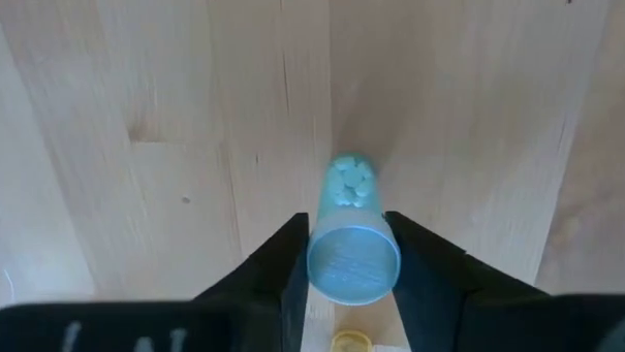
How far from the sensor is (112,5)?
0.436 feet

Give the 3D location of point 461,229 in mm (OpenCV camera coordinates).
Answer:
(66, 24, 147)

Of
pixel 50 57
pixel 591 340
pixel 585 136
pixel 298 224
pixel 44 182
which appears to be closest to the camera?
pixel 591 340

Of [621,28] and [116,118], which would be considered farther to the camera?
[116,118]

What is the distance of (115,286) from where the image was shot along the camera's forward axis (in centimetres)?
19.6

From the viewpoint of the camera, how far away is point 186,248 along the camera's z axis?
176 millimetres

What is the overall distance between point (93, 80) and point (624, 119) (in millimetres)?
212

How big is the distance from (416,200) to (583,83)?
0.240ft

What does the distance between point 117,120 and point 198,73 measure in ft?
0.16

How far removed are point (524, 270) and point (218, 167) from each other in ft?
0.48

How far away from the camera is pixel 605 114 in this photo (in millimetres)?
120

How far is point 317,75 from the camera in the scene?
0.430 ft

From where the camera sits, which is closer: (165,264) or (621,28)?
(621,28)

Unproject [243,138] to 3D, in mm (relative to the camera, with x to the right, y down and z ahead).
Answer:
(-30, -16, 146)

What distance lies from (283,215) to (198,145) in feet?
0.16

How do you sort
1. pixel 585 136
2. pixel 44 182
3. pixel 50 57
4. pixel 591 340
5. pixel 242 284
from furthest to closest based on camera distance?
pixel 44 182, pixel 50 57, pixel 585 136, pixel 242 284, pixel 591 340

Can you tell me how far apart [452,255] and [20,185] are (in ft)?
0.70

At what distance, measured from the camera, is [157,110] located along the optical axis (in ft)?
0.48

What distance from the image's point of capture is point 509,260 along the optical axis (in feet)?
0.49

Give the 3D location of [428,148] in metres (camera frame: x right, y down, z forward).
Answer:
(0.047, -0.011, 0.135)

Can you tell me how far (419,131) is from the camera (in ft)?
0.44

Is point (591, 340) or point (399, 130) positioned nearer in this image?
point (591, 340)

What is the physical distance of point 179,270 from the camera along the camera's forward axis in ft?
0.60
